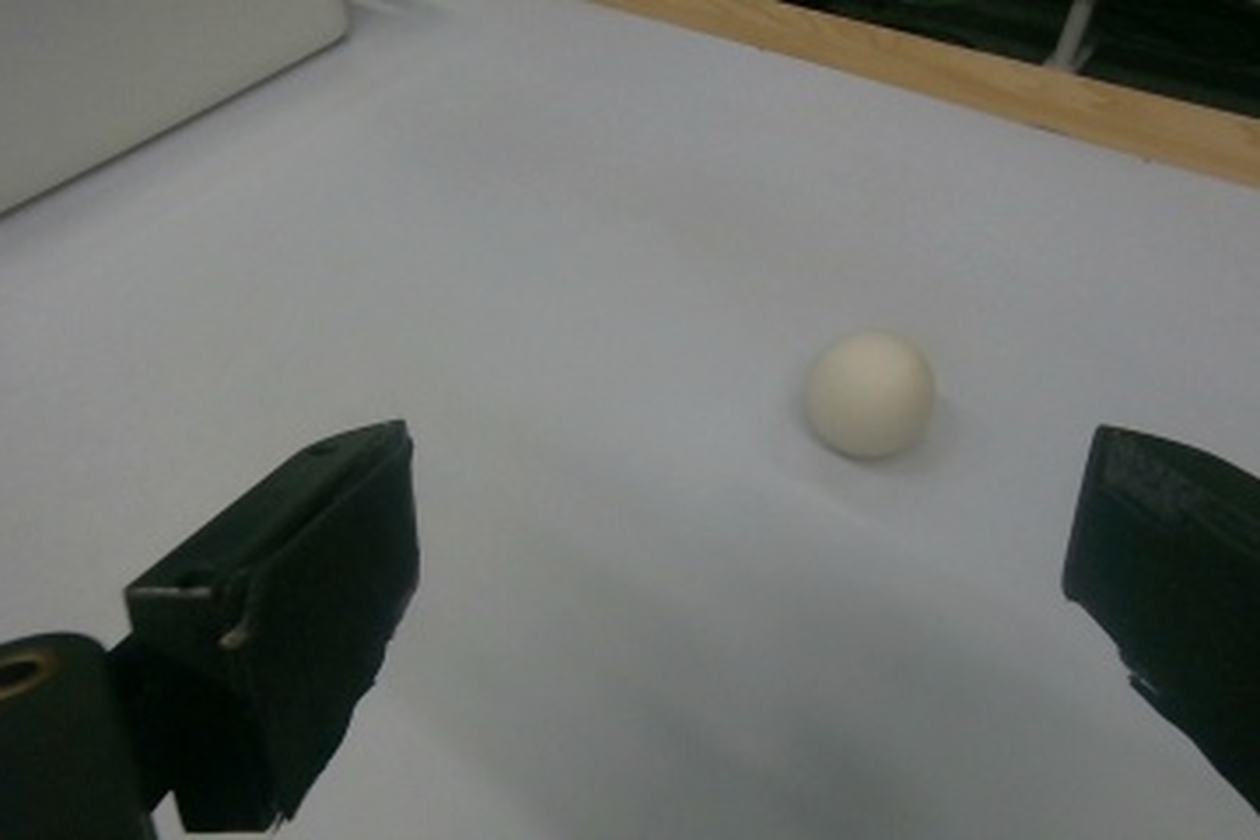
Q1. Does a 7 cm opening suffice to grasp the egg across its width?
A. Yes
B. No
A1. A

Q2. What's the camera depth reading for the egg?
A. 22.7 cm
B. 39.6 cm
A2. A

